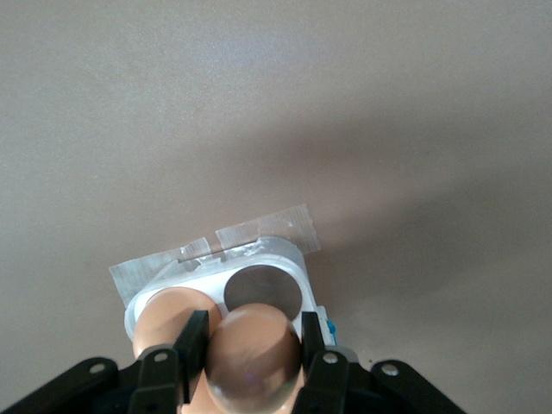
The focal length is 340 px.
Prompt: How far back from the lens is the brown egg at <253, 349> (millimetres)? Number only.
Response: 136

Prompt: The brown egg at <253, 349> to the spot at pixel <123, 266>, how far (millimetres)? Number only.
Response: 114

Prompt: Can you tell how far the spot at pixel <123, 266> is from the camera (millimetres)? Number only.
Response: 207

Prompt: Compared to the spot at pixel <67, 38>, how much farther from the lens is the spot at pixel <392, 307> (millimetres)? Number only.
Response: 36

Prompt: What depth would a depth sensor at the camera report for the spot at pixel <67, 148> (millimetres)? Number only.
Response: 189

